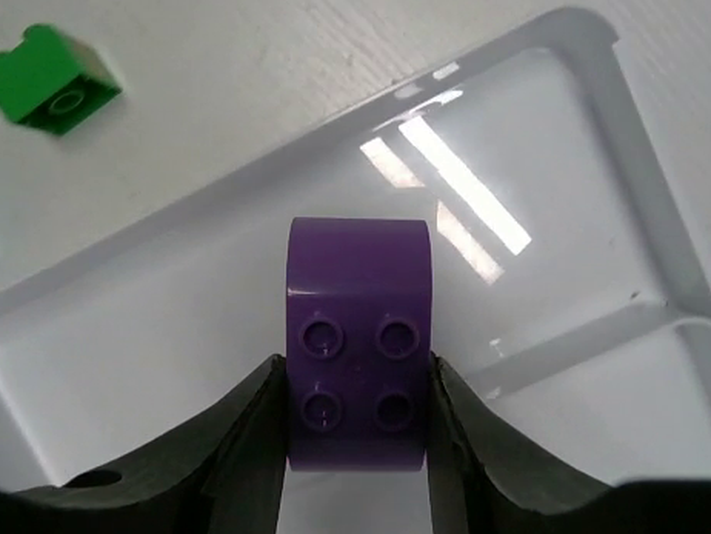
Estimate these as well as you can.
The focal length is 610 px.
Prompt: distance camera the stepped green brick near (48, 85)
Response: The distance between the lens and the stepped green brick near (48, 85) is 20.2 centimetres.

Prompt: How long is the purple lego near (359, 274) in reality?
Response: The estimated length of the purple lego near (359, 274) is 5.6 centimetres.

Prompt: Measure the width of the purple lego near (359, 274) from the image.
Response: The estimated width of the purple lego near (359, 274) is 3.0 centimetres.

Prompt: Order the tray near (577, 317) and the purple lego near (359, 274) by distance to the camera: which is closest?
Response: Measured from the camera, the closer of the tray near (577, 317) and the purple lego near (359, 274) is the purple lego.

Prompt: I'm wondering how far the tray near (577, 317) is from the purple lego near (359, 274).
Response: A straight line from the purple lego near (359, 274) to the tray near (577, 317) would be 13.7 centimetres long.

